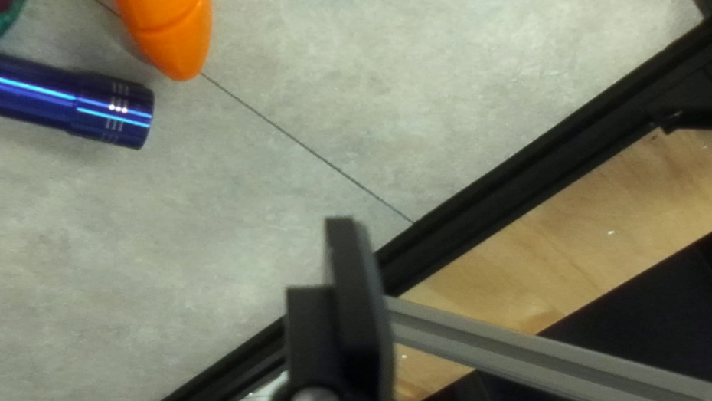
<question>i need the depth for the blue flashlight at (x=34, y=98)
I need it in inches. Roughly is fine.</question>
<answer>About 12 in</answer>
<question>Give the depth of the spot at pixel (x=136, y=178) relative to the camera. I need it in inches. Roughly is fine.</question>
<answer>About 15 in</answer>
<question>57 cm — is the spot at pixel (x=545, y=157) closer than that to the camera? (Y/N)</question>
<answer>Y</answer>
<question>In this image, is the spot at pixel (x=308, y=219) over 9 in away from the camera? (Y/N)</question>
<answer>Y</answer>
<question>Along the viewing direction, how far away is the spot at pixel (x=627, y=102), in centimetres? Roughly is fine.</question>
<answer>About 38 cm</answer>
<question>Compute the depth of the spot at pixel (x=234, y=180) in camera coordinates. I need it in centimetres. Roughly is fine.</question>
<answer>About 38 cm</answer>
